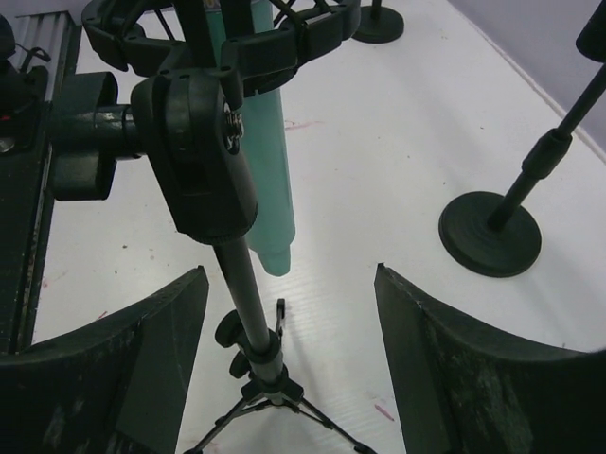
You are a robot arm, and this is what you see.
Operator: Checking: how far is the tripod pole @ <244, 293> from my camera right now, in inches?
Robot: 5.4 in
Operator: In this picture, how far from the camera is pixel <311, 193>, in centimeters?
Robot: 46.1 cm
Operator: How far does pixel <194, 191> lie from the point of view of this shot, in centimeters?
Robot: 8.5 cm
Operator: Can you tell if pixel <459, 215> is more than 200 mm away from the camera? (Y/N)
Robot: Y
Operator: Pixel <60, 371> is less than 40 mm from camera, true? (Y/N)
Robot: N
